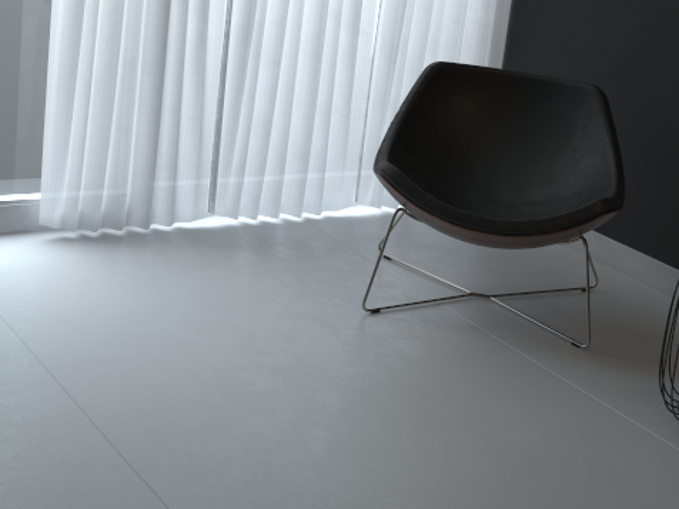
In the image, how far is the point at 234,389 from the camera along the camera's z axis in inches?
127

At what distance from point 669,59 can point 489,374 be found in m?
1.40

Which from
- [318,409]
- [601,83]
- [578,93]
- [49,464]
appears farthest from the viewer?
[601,83]

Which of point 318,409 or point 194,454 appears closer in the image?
point 194,454

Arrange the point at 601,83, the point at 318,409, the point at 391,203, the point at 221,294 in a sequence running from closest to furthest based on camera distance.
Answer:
1. the point at 318,409
2. the point at 221,294
3. the point at 601,83
4. the point at 391,203

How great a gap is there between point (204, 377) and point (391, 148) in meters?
1.06

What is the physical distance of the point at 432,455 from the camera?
301 centimetres

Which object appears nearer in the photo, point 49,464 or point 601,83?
point 49,464

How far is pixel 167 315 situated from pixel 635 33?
1.92 metres

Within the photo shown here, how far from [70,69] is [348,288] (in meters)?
1.11

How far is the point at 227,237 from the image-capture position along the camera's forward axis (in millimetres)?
4362

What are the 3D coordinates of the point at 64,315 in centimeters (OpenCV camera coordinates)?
(-76, 17, 356)

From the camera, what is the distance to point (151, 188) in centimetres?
426

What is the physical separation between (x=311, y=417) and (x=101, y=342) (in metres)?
0.65

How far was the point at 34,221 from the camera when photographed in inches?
165

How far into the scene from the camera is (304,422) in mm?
3099

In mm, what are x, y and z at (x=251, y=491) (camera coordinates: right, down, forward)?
(-187, 506, 2766)

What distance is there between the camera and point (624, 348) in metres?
3.79

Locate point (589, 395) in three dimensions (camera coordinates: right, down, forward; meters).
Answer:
(0.68, 0.38, 3.44)

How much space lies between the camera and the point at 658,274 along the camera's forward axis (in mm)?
4322

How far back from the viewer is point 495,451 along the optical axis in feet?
10.1

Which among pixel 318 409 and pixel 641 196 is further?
pixel 641 196

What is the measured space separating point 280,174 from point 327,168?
227 mm
